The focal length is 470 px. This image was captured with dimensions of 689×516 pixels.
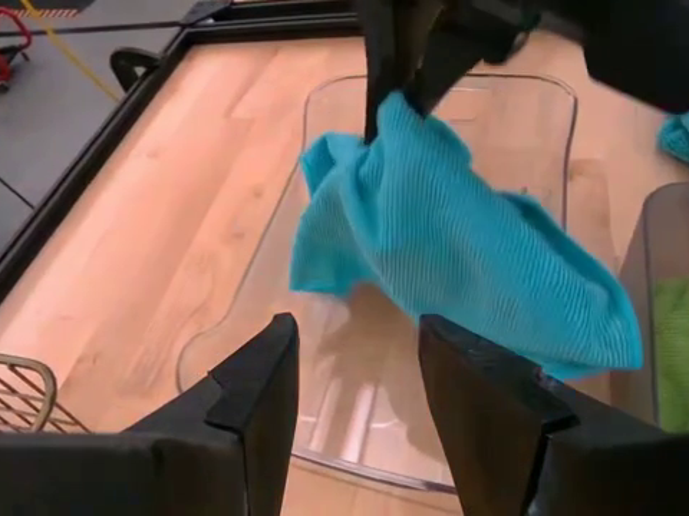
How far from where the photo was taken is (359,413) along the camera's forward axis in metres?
0.298

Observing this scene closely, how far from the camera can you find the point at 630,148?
1.302 ft

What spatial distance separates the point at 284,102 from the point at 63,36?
3.482 meters

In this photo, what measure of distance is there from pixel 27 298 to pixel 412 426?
13.92 inches

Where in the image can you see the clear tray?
[527, 116]

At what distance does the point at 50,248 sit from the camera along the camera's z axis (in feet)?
1.426

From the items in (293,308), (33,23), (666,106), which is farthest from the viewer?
(33,23)

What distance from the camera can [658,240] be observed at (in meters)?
0.263

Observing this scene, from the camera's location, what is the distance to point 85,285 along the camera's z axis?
40.0cm

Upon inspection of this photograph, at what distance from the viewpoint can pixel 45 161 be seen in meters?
2.203

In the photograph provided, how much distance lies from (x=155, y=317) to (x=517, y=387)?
1.141ft

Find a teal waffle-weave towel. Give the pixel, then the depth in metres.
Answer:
(455, 245), 0.195 metres

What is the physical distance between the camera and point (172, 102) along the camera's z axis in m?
0.555

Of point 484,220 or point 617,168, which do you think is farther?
point 617,168

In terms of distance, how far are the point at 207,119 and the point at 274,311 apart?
0.281 meters

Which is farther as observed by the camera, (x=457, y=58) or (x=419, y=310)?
(x=419, y=310)

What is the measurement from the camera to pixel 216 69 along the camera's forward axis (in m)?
0.585

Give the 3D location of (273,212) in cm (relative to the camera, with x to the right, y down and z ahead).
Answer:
(-6.5, -4.1, 41.8)

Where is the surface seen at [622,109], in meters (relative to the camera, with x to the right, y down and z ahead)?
(0.246, -0.132, 0.427)
